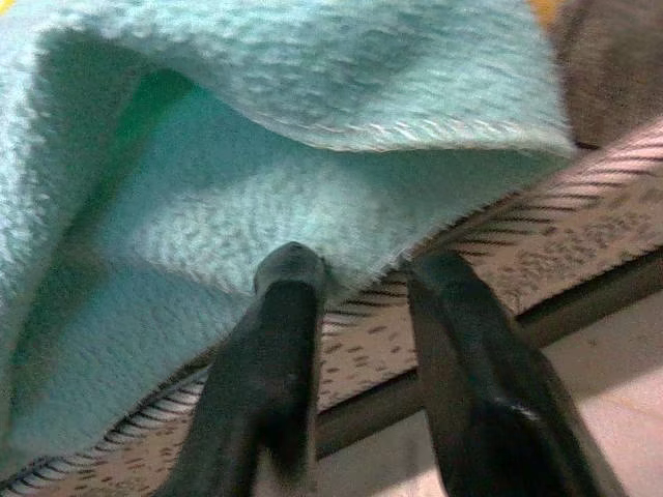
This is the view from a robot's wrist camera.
Operator: Depth to the point at [148, 262], please.
Robot: approximately 95 millimetres
Operator: The point at [235, 243] — depth?
Robot: approximately 95 millimetres
Operator: From the point at [577, 356], how far is the point at [291, 166]?
Robot: approximately 419 millimetres
Operator: which is nearer, the point at [622, 404] or the point at [143, 320]
Robot: the point at [143, 320]
Operator: From the camera's point of view, which is nearer: the point at [577, 356] or the point at [291, 166]?
Robot: the point at [291, 166]
